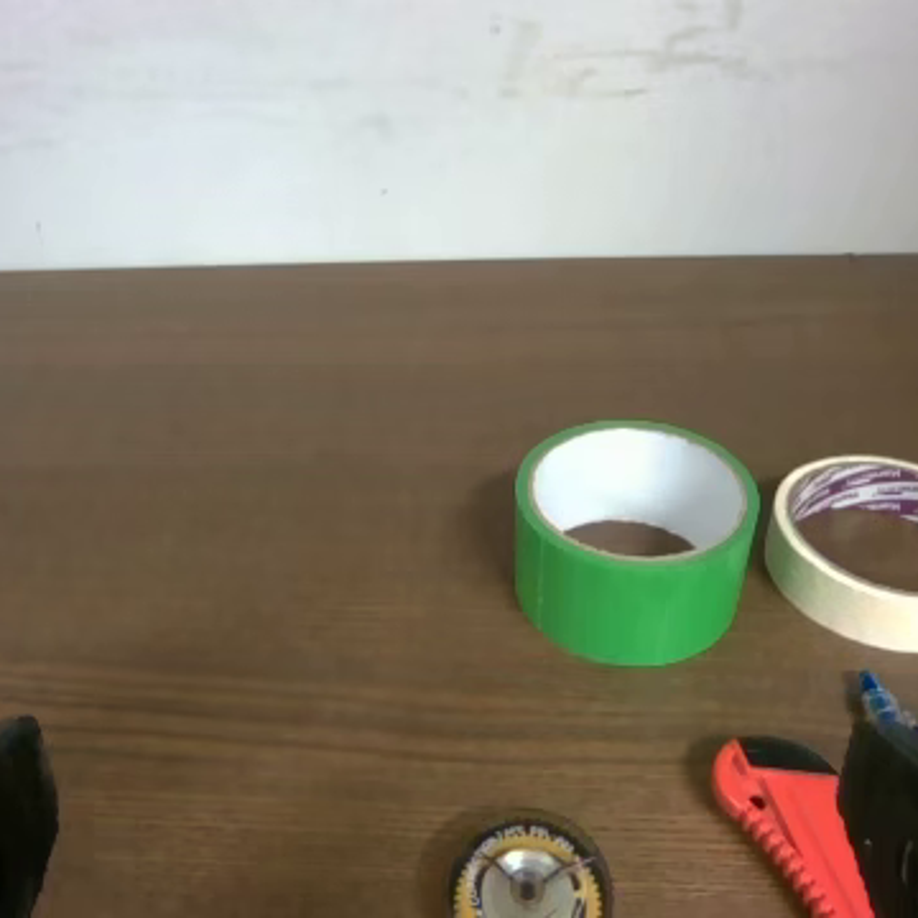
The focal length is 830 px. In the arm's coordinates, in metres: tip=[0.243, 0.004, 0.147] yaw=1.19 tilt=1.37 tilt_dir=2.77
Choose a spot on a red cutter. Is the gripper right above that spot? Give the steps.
Red cutter: pixel (771, 776)
Going straight down, the gripper lands: below the image
Gap right in the image ≈ 0.088 m
Gap up in the image ≈ 0.089 m
Image right, in the arm's axes = (cos(yaw), sin(yaw)) = (cos(1.19), sin(1.19)) = (0.372, 0.928)
Image up, in the arm's axes = (-sin(yaw), cos(yaw)) = (-0.928, 0.372)
Move = gap right * image right + gap up * image up = 0.088 * (0.372, 0.928) + 0.089 * (-0.928, 0.372) = (-0.050, 0.115) m
New position = tip + move = (0.243, 0.004) + (-0.050, 0.115) = (0.193, 0.119) m
Distance to move = sqrt((-0.050)^2 + 0.115^2) = 0.125 m
Lined up (within 0.02 m)? 0.125 >= 0.02, so no
